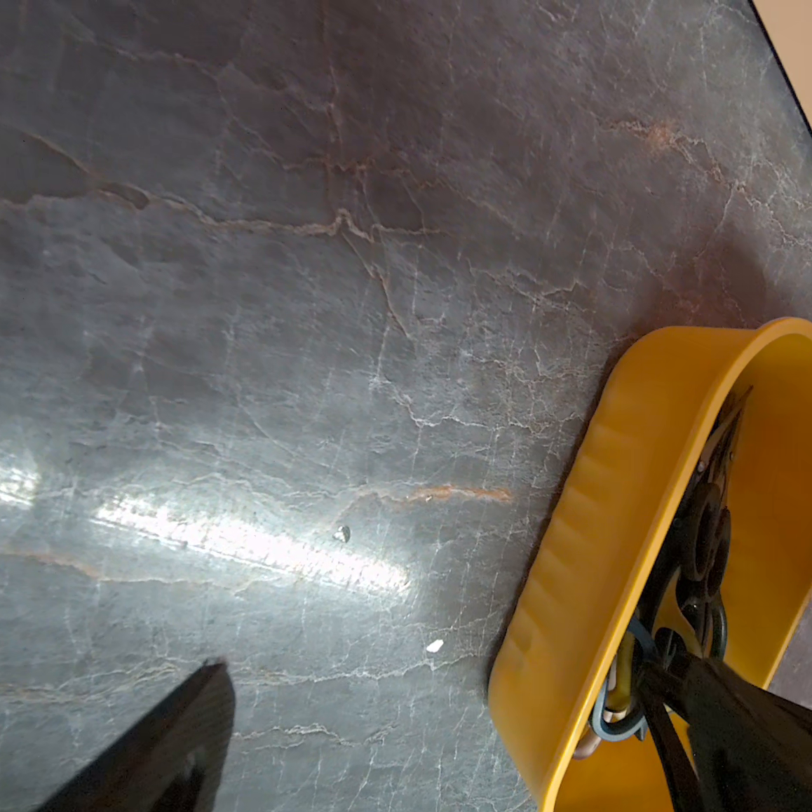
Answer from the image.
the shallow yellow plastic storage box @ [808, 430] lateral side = Right
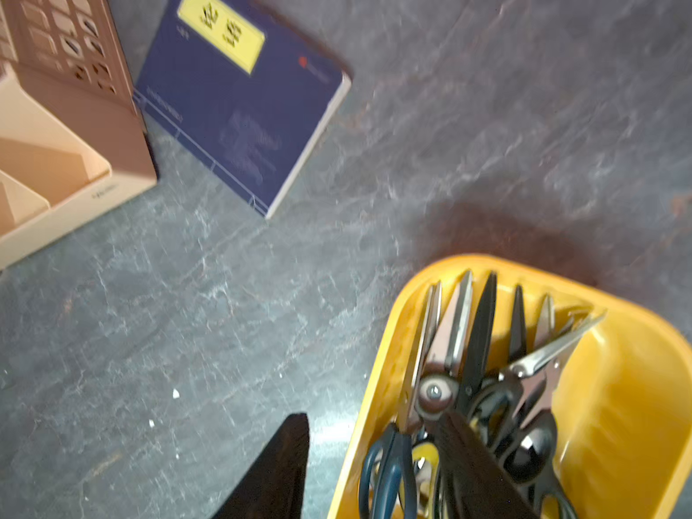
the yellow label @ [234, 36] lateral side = Left
